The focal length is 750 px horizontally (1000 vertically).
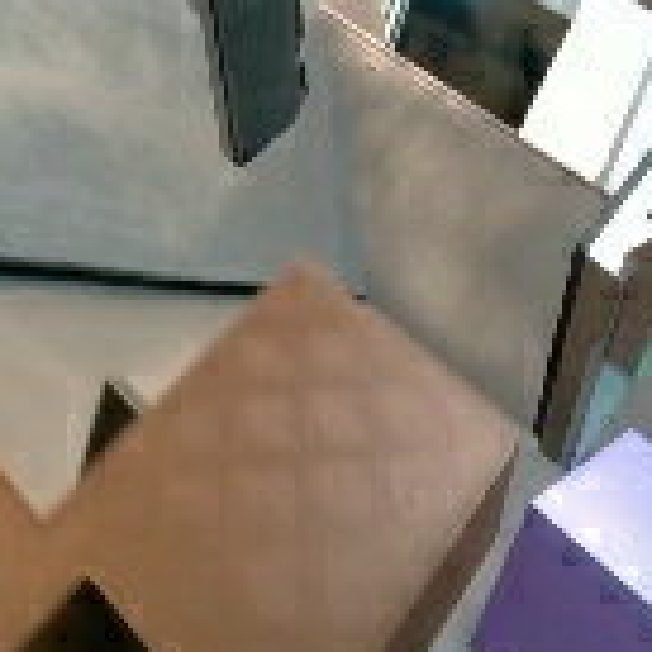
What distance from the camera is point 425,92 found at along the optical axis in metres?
0.629

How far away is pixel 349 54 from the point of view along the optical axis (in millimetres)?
665

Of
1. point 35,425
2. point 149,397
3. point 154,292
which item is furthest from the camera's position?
point 154,292

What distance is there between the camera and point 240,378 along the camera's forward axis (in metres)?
0.153

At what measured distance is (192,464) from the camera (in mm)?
142

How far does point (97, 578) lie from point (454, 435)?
0.228 ft

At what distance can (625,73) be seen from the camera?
624 mm

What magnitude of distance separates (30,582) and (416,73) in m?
0.555

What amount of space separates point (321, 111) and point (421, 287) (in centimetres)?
13.7

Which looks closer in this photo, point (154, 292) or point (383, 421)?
point (383, 421)

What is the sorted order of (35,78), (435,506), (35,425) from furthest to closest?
1. (35,78)
2. (35,425)
3. (435,506)

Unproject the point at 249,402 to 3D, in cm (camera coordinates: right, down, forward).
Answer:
(-1.5, 1.2, 15.0)

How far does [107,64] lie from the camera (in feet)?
1.388

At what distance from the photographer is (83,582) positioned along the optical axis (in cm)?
13.1

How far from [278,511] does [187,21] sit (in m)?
0.406

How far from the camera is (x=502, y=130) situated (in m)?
0.597

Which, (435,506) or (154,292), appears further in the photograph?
(154,292)

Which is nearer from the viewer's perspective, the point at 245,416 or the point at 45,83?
the point at 245,416

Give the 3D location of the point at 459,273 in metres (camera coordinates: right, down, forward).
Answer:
(0.107, -0.031, 0.595)

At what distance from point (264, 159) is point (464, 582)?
1.371 feet

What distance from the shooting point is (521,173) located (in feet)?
1.920

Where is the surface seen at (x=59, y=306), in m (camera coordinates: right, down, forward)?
(-0.121, -0.006, 0.345)

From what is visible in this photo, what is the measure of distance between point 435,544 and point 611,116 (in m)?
0.556
